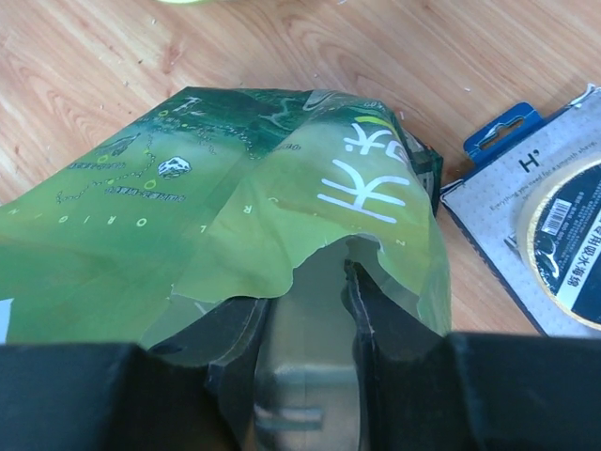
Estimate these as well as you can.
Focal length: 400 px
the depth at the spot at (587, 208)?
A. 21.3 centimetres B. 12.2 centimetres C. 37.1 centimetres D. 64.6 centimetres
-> A. 21.3 centimetres
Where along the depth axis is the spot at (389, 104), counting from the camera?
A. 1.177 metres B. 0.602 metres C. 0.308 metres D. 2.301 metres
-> C. 0.308 metres
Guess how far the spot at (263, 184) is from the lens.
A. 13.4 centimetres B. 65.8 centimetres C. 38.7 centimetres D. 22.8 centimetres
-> A. 13.4 centimetres
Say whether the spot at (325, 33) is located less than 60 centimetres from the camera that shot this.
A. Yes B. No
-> A. Yes
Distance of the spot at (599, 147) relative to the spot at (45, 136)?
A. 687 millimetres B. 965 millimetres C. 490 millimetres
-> C. 490 millimetres
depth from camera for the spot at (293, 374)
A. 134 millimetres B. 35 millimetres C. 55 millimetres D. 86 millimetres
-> D. 86 millimetres
